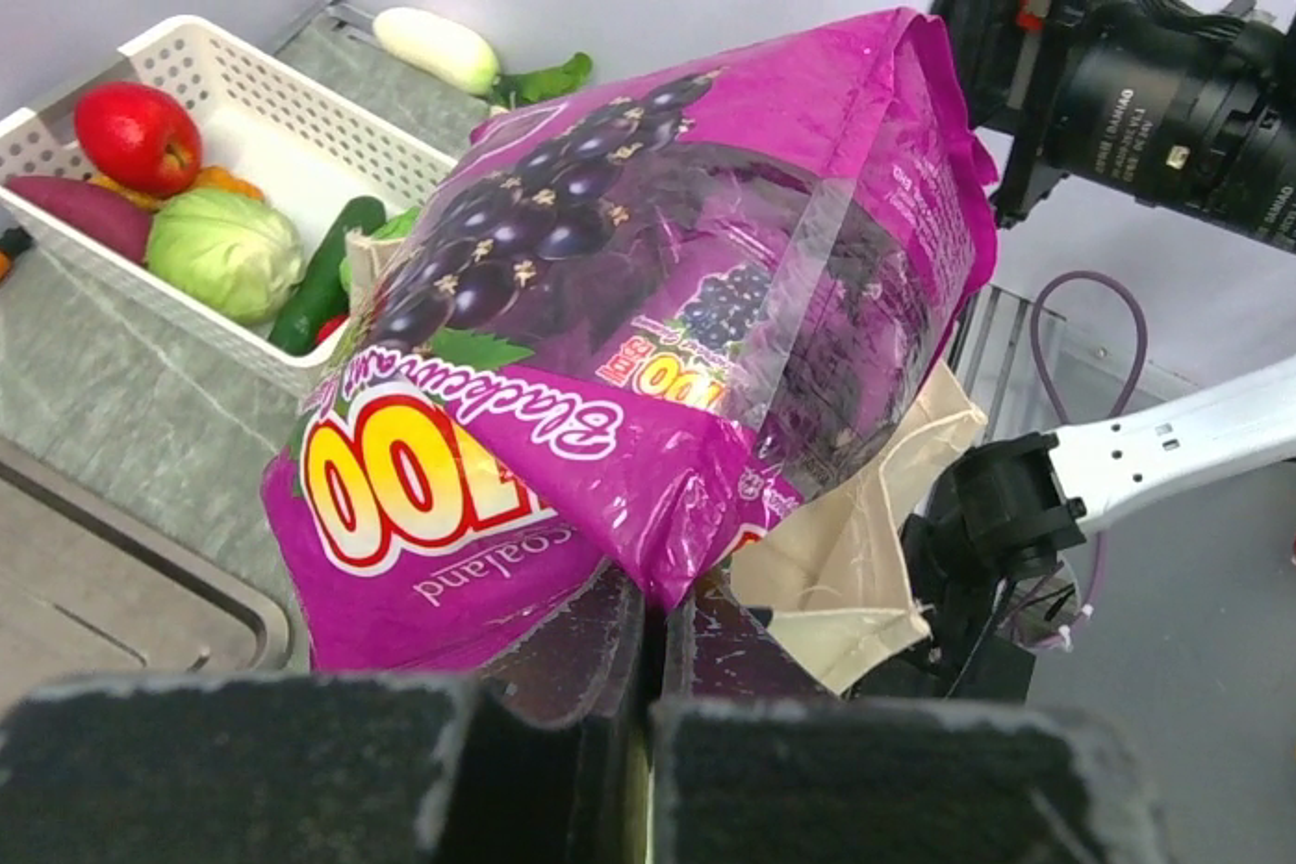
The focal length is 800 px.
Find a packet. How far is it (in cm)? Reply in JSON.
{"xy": [683, 273], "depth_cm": 12.0}
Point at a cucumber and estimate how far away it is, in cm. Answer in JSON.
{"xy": [317, 301], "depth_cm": 57.8}
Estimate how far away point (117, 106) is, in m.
0.565
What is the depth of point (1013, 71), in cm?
25.9
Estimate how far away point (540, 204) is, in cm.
13.6
